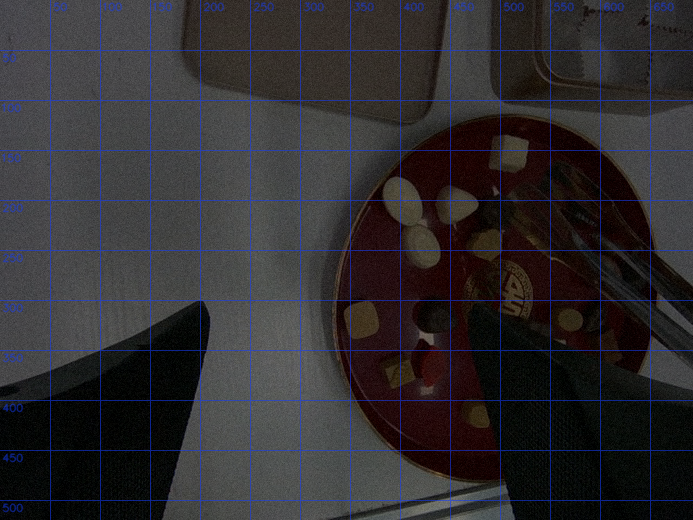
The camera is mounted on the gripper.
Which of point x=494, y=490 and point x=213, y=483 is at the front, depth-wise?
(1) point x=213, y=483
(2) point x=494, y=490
1
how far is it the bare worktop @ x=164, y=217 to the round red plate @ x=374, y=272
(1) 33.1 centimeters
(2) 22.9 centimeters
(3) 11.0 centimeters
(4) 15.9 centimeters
4
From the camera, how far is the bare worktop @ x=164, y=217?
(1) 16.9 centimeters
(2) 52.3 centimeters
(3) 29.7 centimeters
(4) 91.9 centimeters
3
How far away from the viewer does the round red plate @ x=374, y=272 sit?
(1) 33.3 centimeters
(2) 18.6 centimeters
1
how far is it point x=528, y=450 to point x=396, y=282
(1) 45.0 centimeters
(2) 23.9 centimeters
2
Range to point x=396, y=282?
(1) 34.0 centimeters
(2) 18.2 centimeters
1
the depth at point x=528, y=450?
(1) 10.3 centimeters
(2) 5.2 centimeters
1
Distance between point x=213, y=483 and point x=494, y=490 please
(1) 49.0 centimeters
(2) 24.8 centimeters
2
